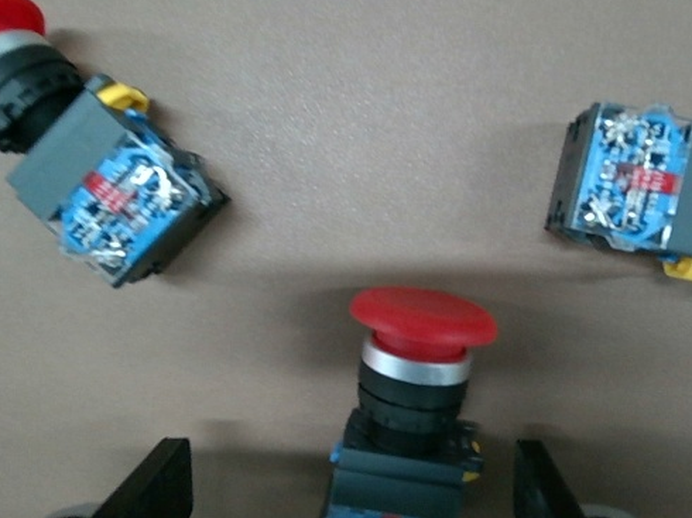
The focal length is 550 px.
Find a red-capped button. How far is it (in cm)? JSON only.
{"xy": [430, 326], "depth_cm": 13.2}
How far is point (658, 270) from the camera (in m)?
0.16
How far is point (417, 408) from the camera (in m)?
0.14
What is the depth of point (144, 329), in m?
0.17
